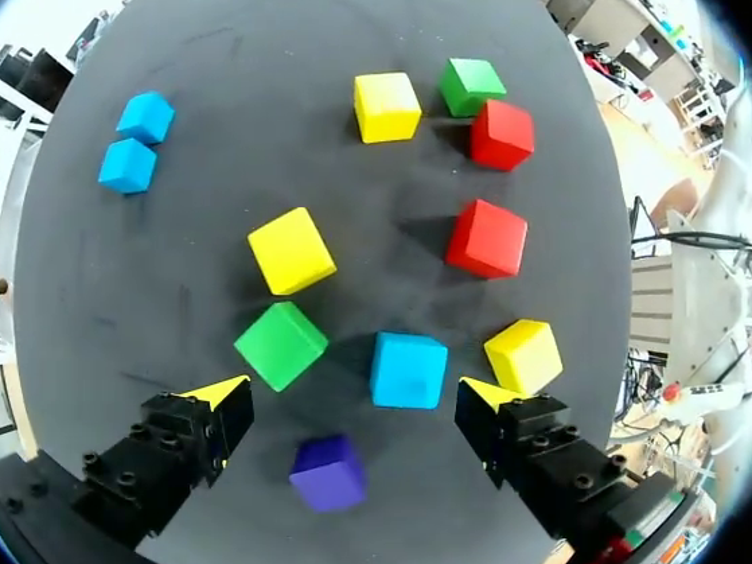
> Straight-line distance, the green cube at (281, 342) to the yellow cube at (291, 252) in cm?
Going straight from the green cube at (281, 342) to the yellow cube at (291, 252) covers 4.0 centimetres.
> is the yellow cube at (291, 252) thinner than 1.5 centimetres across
nope
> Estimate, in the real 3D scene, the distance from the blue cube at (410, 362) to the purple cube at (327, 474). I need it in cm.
A straight line from the blue cube at (410, 362) to the purple cube at (327, 474) would be 7.1 centimetres long.
